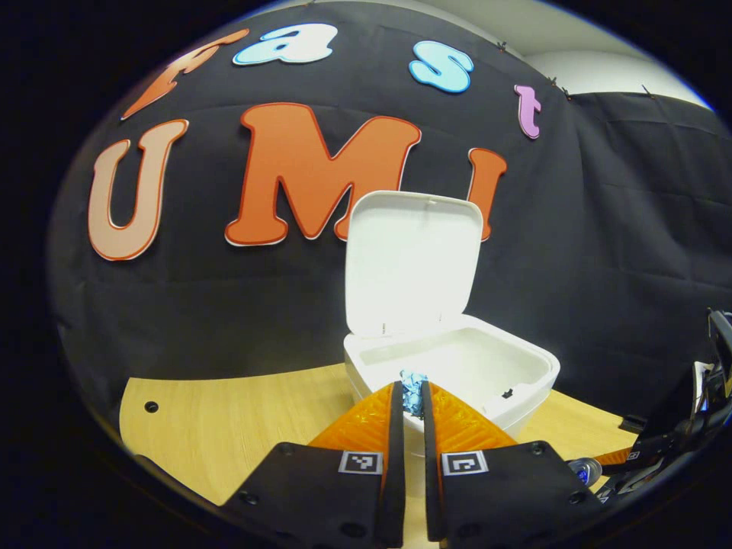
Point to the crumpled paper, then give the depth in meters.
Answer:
[412, 381], 0.141 meters

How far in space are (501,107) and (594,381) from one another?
3.616 ft

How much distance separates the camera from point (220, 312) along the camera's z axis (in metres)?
0.456

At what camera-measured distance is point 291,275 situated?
0.491m

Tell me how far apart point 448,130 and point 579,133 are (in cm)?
55.4

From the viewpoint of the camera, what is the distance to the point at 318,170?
1.387 ft

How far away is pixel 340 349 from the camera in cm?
60.6

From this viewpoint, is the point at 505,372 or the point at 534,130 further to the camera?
the point at 534,130

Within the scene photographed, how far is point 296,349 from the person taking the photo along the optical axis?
1.842 feet

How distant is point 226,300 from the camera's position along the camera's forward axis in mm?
453

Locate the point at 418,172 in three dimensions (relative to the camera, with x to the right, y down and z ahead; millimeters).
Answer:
(107, -259, 493)

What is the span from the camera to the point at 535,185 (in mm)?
590

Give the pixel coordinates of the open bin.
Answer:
(525, 381)

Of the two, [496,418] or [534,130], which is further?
[534,130]

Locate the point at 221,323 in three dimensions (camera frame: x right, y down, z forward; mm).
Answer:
(-326, 117, 464)

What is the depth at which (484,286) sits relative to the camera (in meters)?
0.659

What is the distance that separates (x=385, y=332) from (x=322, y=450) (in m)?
0.254

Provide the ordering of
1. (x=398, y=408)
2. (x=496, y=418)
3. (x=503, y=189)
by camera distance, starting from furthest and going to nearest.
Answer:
(x=503, y=189), (x=496, y=418), (x=398, y=408)

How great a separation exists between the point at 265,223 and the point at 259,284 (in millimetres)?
139
